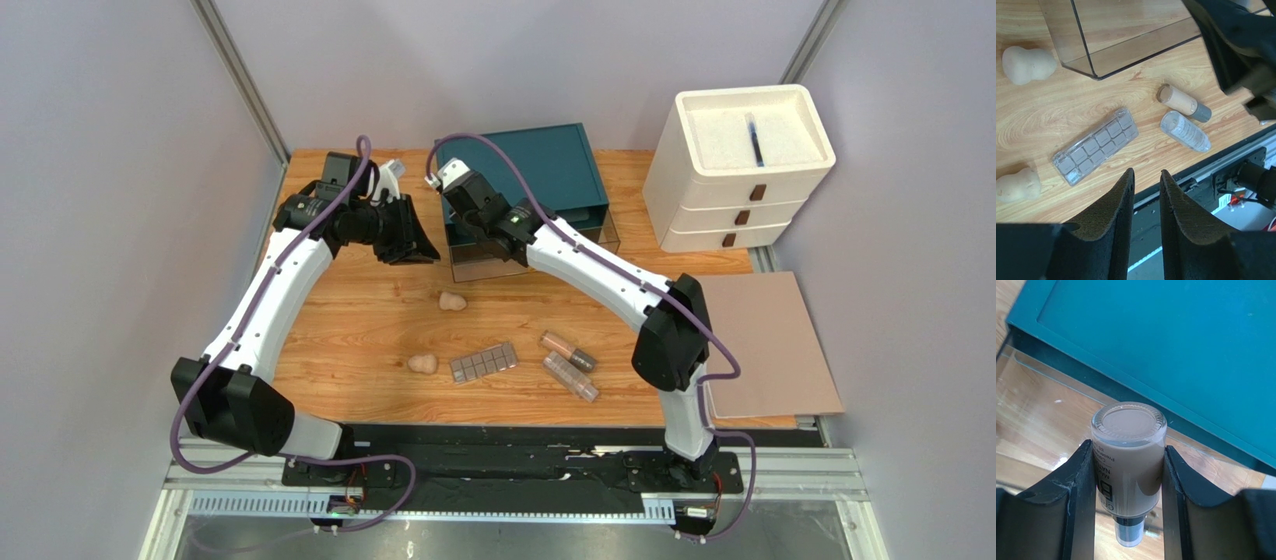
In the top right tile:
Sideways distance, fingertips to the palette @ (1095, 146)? left: 7.5 centimetres
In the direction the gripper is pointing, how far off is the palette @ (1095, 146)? roughly 15.9 centimetres
